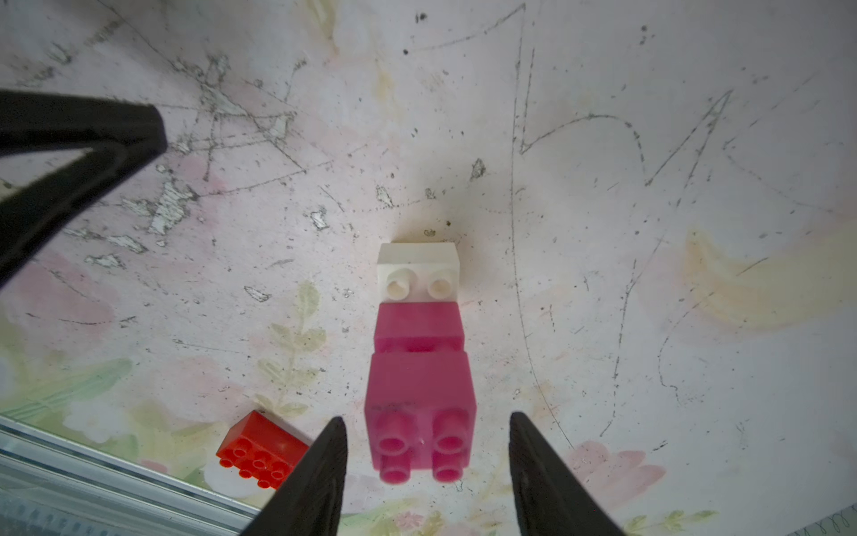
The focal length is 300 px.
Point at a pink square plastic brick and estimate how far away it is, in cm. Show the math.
Position in the image: (421, 399)
Opposite edges: (366, 418), (475, 416)
Size in pixels = √((475 − 366)² + (418 − 416)²) = 109 px
Physical size ≈ 3.0 cm
Distance from the camera = focal length × physical size / size in pixels = 300 × 3.0 / 109 = 8.3 cm
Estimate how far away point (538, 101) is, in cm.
14.3
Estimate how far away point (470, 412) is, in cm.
8.3
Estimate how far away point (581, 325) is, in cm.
19.9
